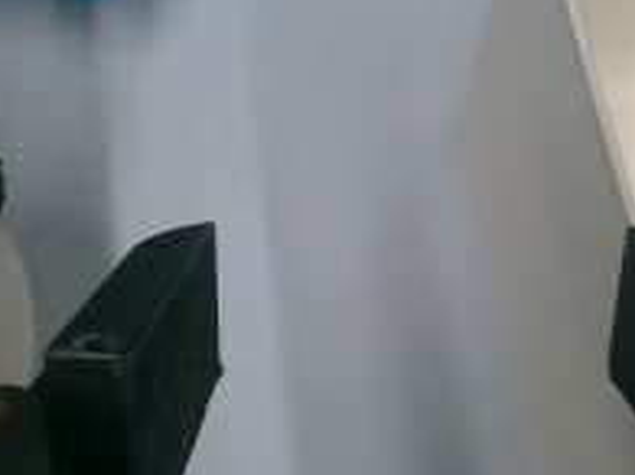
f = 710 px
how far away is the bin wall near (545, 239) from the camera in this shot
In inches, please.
around 7.4 inches

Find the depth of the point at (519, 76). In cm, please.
around 18.9 centimetres

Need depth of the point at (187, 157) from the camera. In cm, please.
around 29.4 centimetres

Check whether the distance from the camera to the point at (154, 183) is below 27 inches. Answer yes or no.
yes

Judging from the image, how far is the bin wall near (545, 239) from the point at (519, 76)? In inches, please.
around 1.8 inches

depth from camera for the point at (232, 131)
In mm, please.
around 297 millimetres

